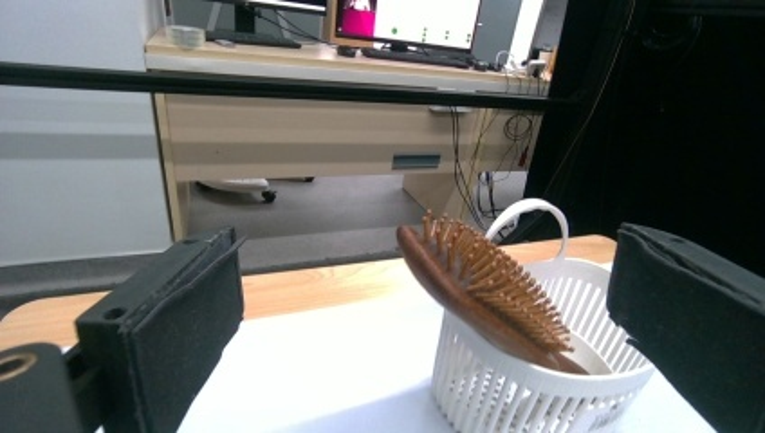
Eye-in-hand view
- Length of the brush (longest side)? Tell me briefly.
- Best guess, 0.115 m.
